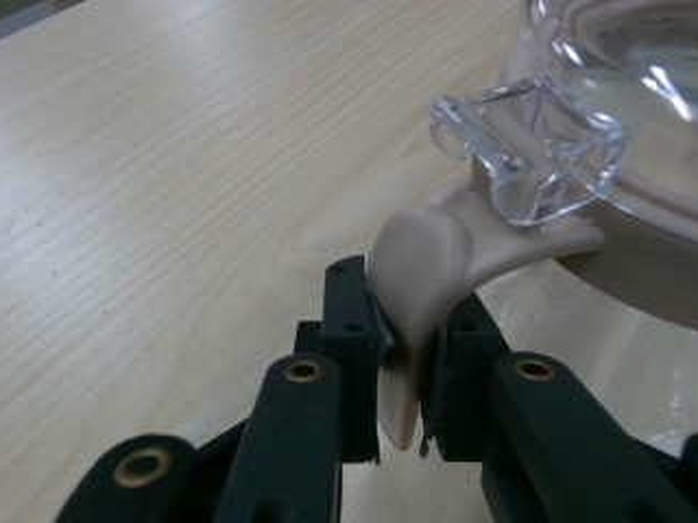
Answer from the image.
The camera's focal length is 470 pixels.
- point (452, 88) vs point (112, 367) nearer: point (112, 367)
- point (323, 404) vs point (308, 236) nearer: point (323, 404)
- camera-to-point (166, 184) distance: 0.222 m
- viewer distance to point (3, 210): 0.220 m
